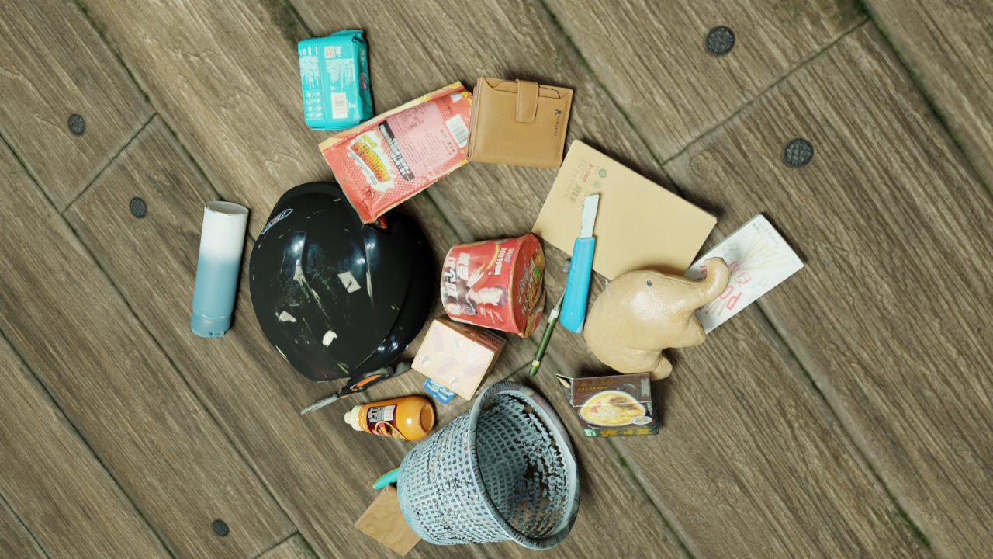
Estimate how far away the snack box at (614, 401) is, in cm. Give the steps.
Opposite edges: (556, 374), (658, 433)
Physical size parallel to the image plane ≈ 16.0 cm
Apparent size = √((658 - 556)² + (433 - 374)²) = 118 px
Focal length ≈ 710 px
Distance from the camera = focal length × physical size / apparent size = 710 × 16.0 / 118 = 96.3 cm
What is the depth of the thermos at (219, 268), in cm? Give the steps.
Opposite edges: (227, 201), (210, 337)
Physical size parallel to the image plane ≈ 21.5 cm
Apparent size = √((227 - 210)² + (337 - 201)²) = 137 px
Distance from the camera = focal length × physical size / apparent size = 710 × 21.5 / 137 = 111.4 cm
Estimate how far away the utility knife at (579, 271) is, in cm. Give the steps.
Opposite edges: (594, 193), (569, 331)
Physical size parallel to the image plane ≈ 18.7 cm
Apparent size = √((594 - 569)² + (331 - 193)²) = 140 px
Distance from the camera = focal length × physical size / apparent size = 710 × 18.7 / 140 = 94.8 cm
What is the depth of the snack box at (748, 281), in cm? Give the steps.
Opposite edges: (695, 313), (790, 246)
Physical size parallel to the image plane ≈ 15.0 cm
Apparent size = √((790 - 695)² + (313 - 246)²) = 116 px
Distance from the camera = focal length × physical size / apparent size = 710 × 15.0 / 116 = 91.8 cm
